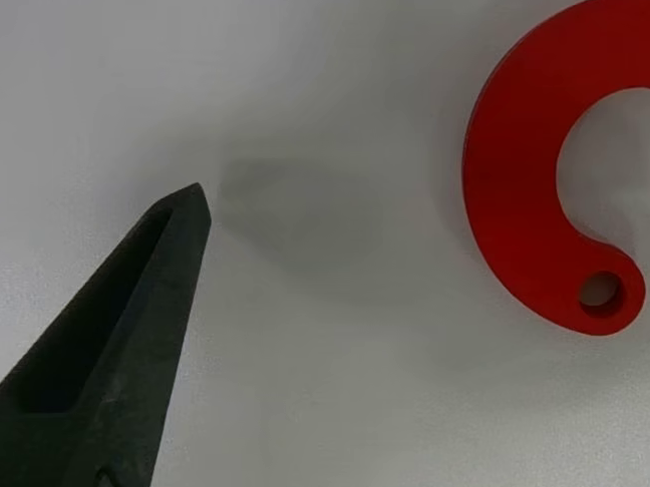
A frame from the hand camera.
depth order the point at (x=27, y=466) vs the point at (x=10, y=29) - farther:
the point at (x=10, y=29)
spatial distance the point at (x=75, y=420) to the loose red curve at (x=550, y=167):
9.2 cm
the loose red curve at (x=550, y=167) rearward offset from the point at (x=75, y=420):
4.5 cm
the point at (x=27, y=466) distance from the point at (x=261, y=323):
7.2 cm
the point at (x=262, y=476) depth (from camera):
15.0 cm
